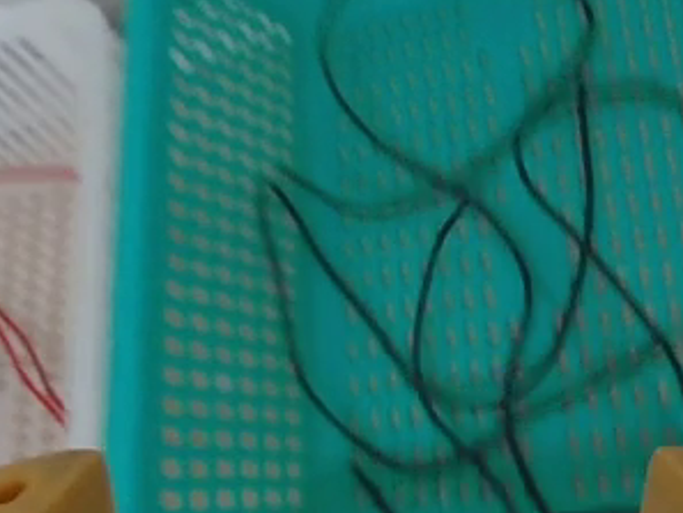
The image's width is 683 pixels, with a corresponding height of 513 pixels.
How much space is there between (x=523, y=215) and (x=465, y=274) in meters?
0.035

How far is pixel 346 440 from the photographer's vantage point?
389 millimetres

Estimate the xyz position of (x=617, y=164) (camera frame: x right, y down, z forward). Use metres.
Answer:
(0.114, -0.038, 0.369)

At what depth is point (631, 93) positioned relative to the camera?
14.69 inches

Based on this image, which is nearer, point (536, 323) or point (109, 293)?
point (109, 293)

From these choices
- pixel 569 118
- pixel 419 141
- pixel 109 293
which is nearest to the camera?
pixel 109 293

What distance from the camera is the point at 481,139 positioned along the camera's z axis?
1.299ft

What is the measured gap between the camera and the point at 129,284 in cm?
32.9

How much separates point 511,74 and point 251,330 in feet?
0.523

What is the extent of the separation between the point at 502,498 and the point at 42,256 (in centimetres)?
26.4

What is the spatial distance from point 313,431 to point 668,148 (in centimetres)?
18.8

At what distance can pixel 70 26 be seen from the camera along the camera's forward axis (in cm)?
38.1

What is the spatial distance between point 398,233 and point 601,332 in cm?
9.7

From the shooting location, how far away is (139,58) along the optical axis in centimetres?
35.3

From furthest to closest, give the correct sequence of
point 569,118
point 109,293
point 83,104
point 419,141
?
point 419,141, point 569,118, point 83,104, point 109,293

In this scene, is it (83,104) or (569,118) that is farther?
(569,118)

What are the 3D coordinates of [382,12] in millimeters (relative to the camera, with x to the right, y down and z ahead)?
(20, -118, 430)

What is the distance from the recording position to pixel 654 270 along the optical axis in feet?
1.161

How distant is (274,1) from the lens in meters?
0.420

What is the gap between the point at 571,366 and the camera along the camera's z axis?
1.177 feet

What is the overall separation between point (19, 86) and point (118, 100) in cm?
9.8

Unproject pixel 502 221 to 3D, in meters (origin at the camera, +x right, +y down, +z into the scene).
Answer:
(0.068, -0.015, 0.383)

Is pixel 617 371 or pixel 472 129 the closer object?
pixel 617 371
